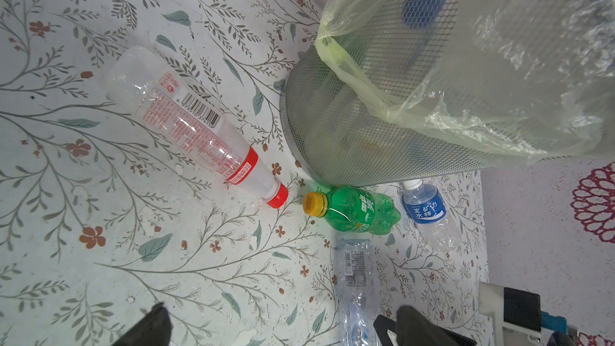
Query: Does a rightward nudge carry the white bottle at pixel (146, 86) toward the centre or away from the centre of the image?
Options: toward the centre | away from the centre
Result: toward the centre
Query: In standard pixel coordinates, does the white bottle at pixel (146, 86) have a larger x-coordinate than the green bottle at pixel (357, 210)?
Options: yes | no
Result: no
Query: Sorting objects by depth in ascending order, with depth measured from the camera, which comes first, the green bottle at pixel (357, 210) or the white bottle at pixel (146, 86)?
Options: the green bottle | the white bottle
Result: the white bottle
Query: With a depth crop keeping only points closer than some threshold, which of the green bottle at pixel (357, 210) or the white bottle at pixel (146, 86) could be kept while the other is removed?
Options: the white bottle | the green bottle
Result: the white bottle
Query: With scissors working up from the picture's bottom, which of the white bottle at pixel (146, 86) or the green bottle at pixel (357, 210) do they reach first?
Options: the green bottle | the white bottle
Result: the green bottle
